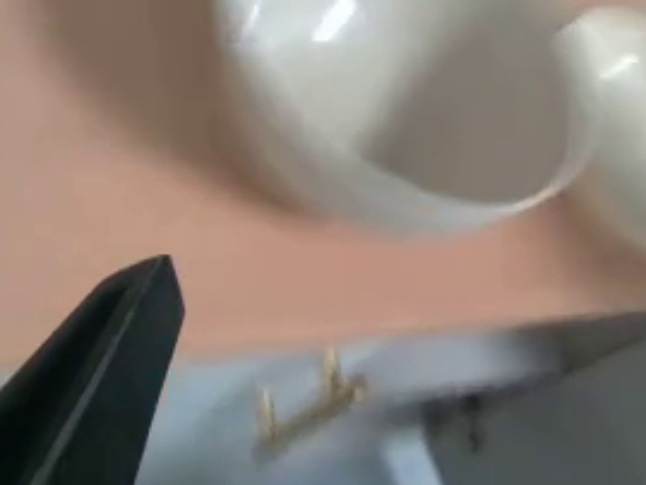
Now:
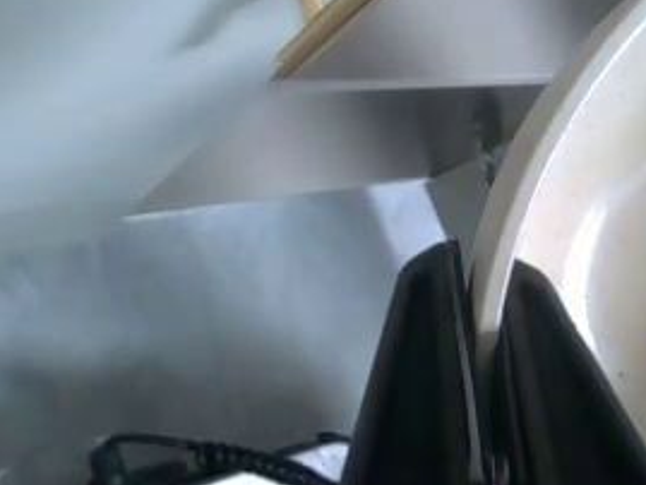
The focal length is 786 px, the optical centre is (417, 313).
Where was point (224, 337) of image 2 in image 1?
out of view
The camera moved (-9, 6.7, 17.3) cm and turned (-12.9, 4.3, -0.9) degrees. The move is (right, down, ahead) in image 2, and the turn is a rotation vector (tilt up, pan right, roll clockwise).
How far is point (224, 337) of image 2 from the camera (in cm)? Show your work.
In image 1: out of view, so can't triangulate
Depth ~ 88.3 cm
